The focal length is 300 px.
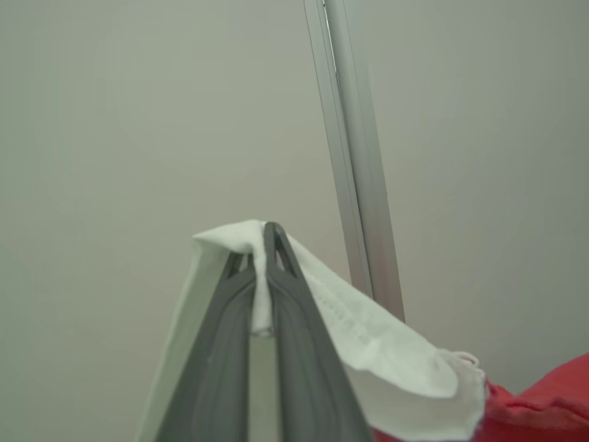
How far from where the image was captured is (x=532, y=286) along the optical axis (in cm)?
46.2

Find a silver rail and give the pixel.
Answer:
(356, 153)

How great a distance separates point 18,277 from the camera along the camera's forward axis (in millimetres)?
275

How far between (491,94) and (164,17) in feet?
1.488

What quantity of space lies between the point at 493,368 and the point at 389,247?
24.5cm

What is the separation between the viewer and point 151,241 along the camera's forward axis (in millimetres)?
315

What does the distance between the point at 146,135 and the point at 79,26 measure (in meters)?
0.149

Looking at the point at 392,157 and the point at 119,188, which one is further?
the point at 392,157

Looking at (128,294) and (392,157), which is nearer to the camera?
(128,294)

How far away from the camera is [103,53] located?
0.307m

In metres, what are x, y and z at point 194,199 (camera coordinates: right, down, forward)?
(-0.113, -0.024, 0.330)

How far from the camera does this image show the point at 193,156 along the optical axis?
331 mm

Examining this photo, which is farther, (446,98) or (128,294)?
(446,98)

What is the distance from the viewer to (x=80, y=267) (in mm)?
293

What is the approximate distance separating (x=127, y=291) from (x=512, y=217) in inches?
20.38

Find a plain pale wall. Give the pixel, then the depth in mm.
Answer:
(61, 153), 291 mm

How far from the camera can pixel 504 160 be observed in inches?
17.53

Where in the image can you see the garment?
(397, 363)

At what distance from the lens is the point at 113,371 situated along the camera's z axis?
303 millimetres

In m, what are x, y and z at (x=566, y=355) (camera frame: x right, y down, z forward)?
(0.429, 0.213, 0.490)
